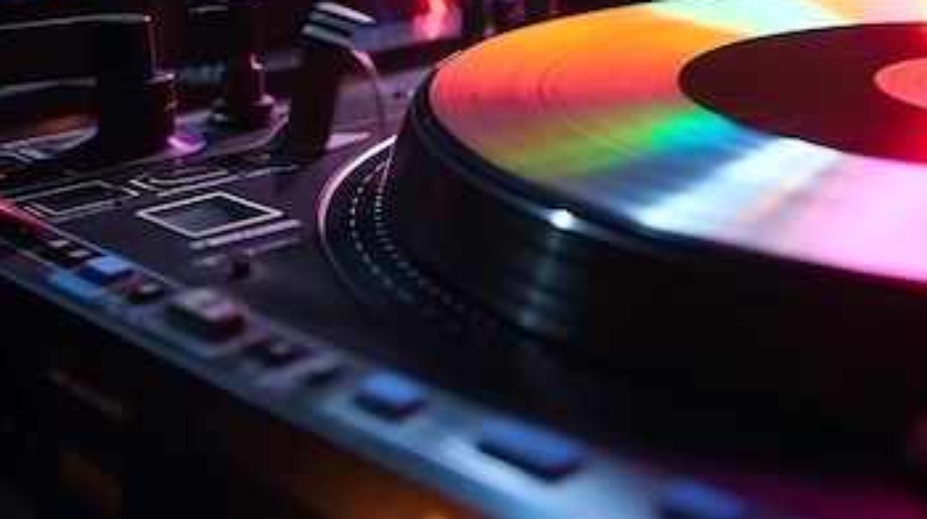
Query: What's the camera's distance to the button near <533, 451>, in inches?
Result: Looks like 21.0 inches.
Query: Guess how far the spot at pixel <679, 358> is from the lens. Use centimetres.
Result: 57.1 centimetres from the camera.
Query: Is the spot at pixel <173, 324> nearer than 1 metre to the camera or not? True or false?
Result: true
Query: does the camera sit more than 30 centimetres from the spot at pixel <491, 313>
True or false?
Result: true
